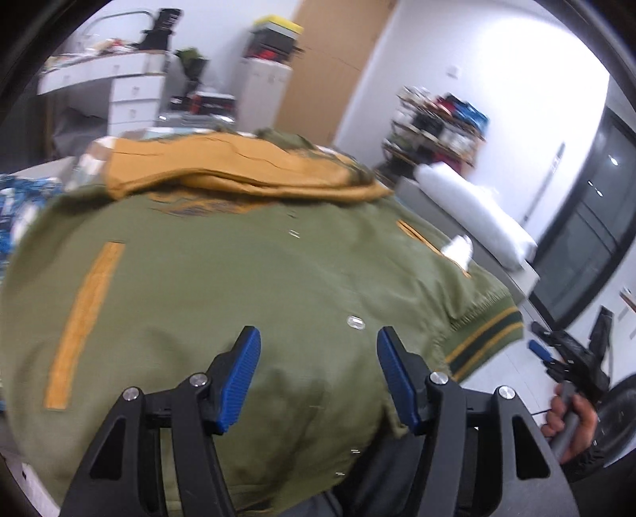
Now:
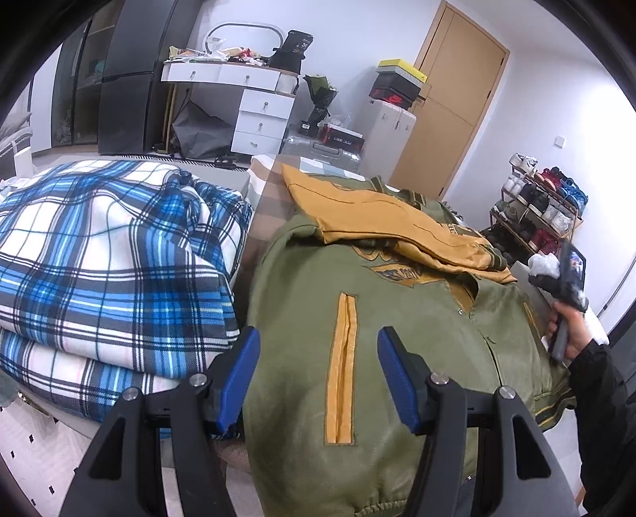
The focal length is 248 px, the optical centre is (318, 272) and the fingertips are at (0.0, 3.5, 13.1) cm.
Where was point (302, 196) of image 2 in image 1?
[116, 161]
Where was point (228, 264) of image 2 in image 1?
[14, 243]
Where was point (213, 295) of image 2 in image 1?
out of view
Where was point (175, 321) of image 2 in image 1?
out of view
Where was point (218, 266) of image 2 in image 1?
[5, 247]
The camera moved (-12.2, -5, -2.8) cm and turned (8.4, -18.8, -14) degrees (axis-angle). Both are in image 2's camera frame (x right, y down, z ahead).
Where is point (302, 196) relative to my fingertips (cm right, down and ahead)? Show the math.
Match in image 1: (116, 161)
Lens distortion: too large to triangulate
Estimated depth ≈ 34.5 cm
Right of the camera ≈ -2.3 cm
Down from the camera ≈ -11.0 cm
Offset = (right, down, depth) − fingertips = (-2.3, -11.0, 34.5) − (0.0, 3.5, 13.1) = (-2.3, -14.5, 21.4) cm
Would the fingertips close on that exact spot? no
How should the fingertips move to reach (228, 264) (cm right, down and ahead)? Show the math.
Match in image 1: (14, 243)
Lens distortion: too large to triangulate
Estimated depth ≈ 16.6 cm
Right of the camera ≈ -6.3 cm
Down from the camera ≈ -0.6 cm
Offset = (right, down, depth) − fingertips = (-6.3, -0.6, 16.6) − (0.0, 3.5, 13.1) = (-6.3, -4.1, 3.5) cm
Would the fingertips close on that exact spot? no
